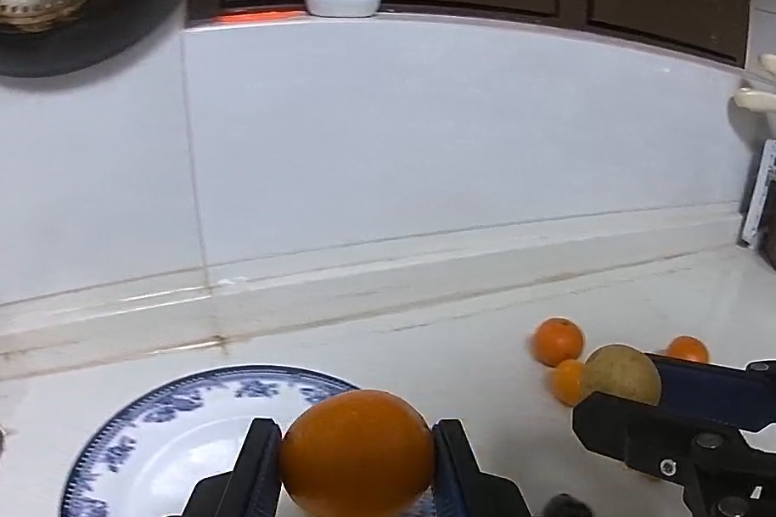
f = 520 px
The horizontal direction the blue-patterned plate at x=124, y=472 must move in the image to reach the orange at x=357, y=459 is right.
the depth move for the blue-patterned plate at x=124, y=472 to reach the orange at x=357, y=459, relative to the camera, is closer
